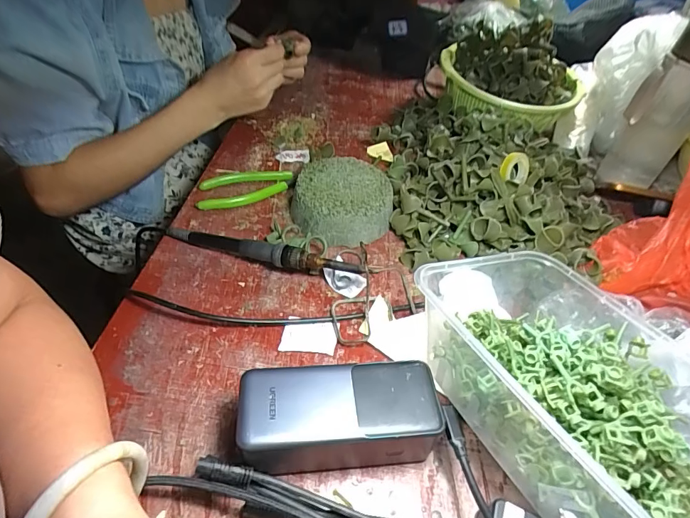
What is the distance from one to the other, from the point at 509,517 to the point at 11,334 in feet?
1.06

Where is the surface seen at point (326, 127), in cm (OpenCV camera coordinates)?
(-2.7, -18.9, 59.6)

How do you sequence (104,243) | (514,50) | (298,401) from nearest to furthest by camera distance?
(298,401) → (514,50) → (104,243)

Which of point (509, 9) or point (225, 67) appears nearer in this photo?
point (225, 67)

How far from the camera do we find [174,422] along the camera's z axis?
0.30 meters

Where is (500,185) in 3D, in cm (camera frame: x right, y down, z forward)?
(16.5, -7.8, 44.0)

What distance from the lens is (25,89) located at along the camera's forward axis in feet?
1.31

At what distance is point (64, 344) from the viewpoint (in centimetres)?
27.3

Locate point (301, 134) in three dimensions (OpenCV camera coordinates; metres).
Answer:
(-0.060, -0.173, 0.578)

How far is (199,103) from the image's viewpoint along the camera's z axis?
1.536 ft

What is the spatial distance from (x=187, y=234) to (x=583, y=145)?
0.55 meters

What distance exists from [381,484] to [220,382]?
0.460ft

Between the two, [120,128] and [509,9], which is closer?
[120,128]

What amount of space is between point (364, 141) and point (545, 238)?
305mm

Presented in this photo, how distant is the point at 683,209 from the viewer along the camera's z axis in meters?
0.36

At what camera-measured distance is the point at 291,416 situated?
0.848ft

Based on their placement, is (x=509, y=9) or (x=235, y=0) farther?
(x=509, y=9)

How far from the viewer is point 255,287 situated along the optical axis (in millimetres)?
389

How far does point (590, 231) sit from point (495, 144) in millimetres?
149

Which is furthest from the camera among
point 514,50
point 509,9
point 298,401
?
point 509,9

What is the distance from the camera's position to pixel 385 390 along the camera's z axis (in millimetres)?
276

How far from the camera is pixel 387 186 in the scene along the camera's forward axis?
45.0 centimetres

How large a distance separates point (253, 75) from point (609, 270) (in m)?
0.41
